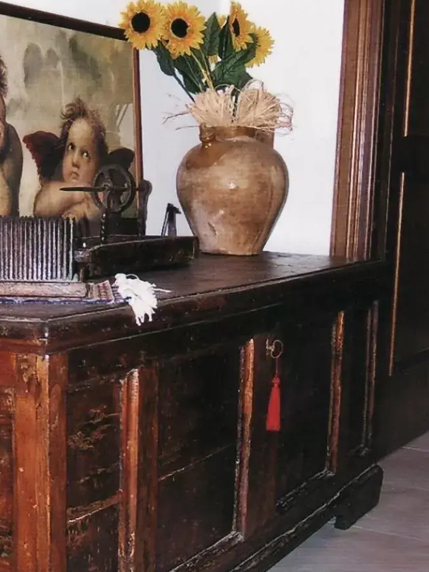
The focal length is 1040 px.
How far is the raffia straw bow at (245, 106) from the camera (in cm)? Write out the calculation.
Edge pixels: (185, 106), (293, 113)
Real size ~ 28.6 cm
Apparent size = sqrt((293 - 185)**2 + (113 - 106)**2) = 108 px
Depth = focal length * real size / apparent size = 1040 * 28.6 / 108 = 275.4 cm
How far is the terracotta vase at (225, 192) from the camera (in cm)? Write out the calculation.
Edge pixels: (233, 126), (233, 256)
Real size ~ 33.6 cm
Apparent size = 256 - 126 = 130 px
Depth = focal length * real size / apparent size = 1040 * 33.6 / 130 = 268.8 cm
